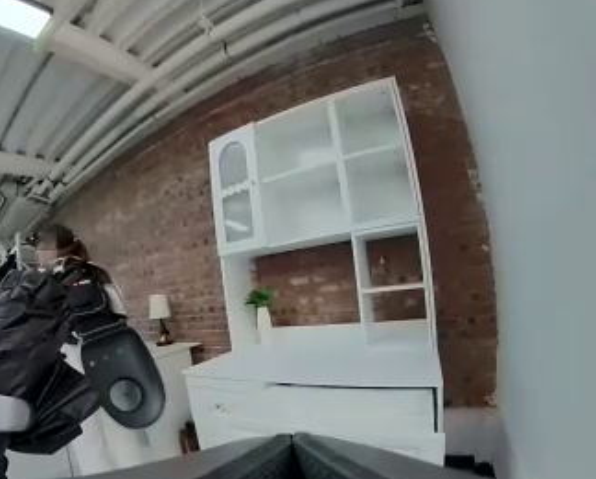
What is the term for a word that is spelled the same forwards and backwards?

A palindrome.

From the camera's viewpoint, is the surface at [543, 338] closer in than the surface at [350, 65]?

Yes.

Depth of the desk at [317, 380] from the viewer? Answer in centimetres. Just the number.

82

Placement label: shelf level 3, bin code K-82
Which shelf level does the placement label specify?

The placement label specifies shelf level 3.

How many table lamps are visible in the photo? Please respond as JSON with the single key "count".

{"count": 1}

Depth of the surface at [276, 236] from the viewer? Answer in centimetres. Just the number.

141

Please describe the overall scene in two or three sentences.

The scene is an indoor space with a red brick wall, a plain pale wall on the right, and exposed pipes along a white ceiling. A white cabinet with open shelves and drawers stands against the brick, holding a green plant in a white vase. To the left are a small lamp and dark equipment, and the tips of a dark gripper appear at the bottom edge.

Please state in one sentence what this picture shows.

The picture shows a tall white hutch cabinet standing against a brick wall, with robotic equipment partly visible to the left.

